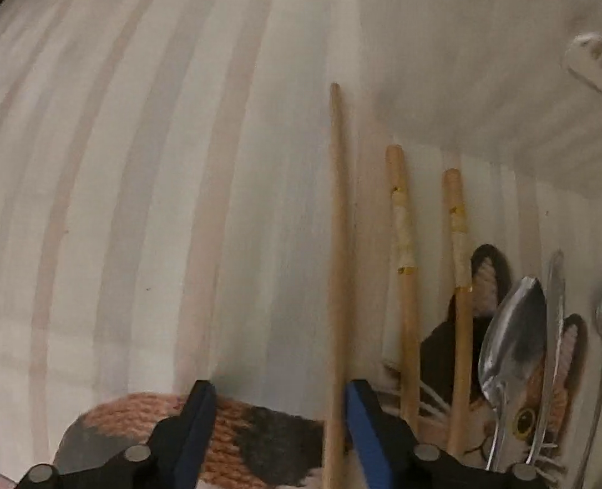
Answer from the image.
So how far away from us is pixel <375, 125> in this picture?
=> Approximately 14.1 centimetres
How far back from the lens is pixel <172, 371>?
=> Approximately 11.3 centimetres
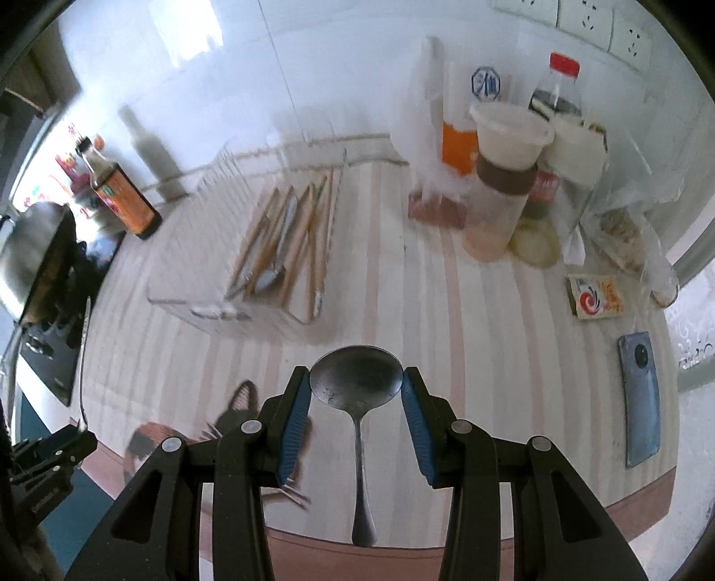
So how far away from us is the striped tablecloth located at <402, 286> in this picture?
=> Approximately 28.5 centimetres
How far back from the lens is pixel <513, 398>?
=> Approximately 21.7 centimetres
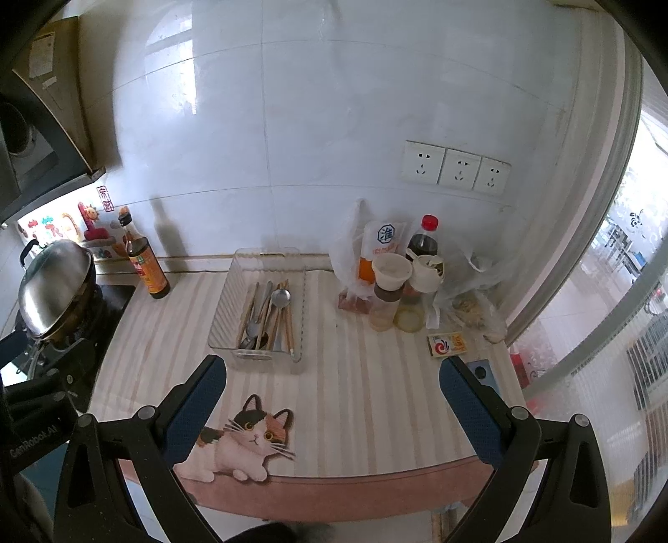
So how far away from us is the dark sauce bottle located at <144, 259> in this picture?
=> Approximately 47.5 centimetres
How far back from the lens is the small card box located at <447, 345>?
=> Approximately 50.5 centimetres
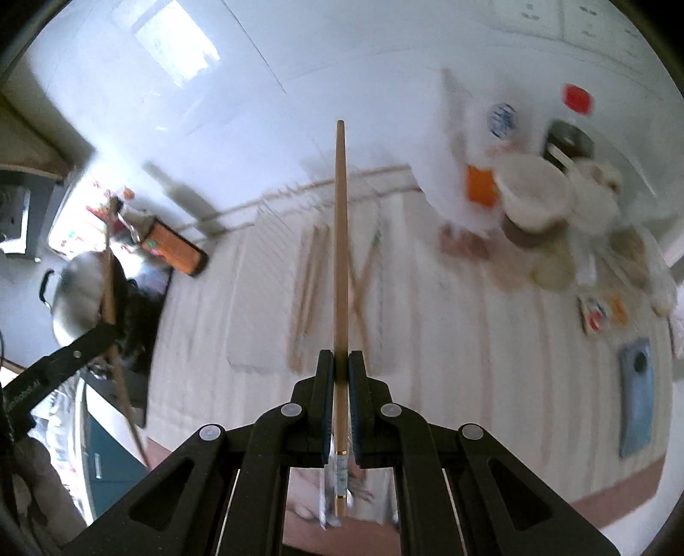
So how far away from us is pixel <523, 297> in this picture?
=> Approximately 28.4 centimetres
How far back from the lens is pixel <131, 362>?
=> Approximately 46.6 centimetres
